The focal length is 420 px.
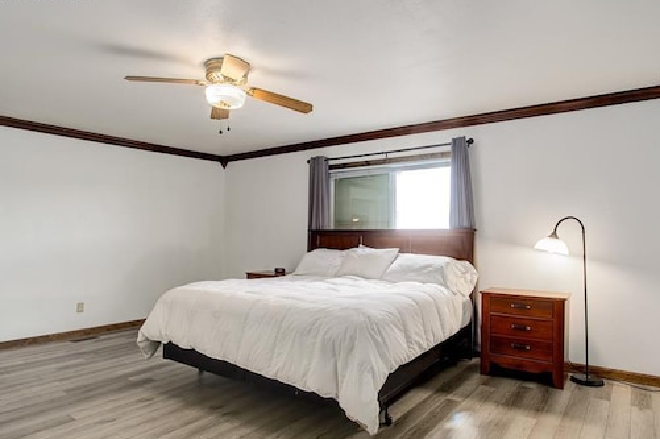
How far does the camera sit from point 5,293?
4439 millimetres

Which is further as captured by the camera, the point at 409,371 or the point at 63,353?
the point at 63,353

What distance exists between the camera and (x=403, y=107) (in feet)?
12.8

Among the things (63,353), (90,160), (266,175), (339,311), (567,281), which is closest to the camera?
(339,311)

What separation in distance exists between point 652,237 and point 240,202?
506cm

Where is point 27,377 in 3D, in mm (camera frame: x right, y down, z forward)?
(-2505, 1315, 3518)

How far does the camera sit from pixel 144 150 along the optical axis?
5608 mm

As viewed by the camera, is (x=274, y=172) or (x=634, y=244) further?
(x=274, y=172)

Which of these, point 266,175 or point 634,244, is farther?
point 266,175

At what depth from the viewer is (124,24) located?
2.45 metres

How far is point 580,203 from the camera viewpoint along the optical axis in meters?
3.53

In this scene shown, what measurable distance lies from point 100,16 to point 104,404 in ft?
8.21

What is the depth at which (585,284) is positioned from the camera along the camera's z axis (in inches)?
131

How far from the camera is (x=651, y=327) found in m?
3.18

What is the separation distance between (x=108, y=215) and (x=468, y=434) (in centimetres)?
473

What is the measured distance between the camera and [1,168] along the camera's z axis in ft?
14.6

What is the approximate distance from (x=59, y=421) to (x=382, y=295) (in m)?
2.24

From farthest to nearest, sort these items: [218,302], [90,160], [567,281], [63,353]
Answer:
[90,160] > [63,353] > [567,281] > [218,302]

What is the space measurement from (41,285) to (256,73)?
353cm

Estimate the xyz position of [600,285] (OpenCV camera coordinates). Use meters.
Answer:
(2.30, 0.56, 3.42)

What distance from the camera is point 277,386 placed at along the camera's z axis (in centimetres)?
264

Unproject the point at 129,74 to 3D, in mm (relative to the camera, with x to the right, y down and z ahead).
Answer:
(-1491, -1079, 3212)

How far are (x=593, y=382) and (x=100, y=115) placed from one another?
5.10 metres
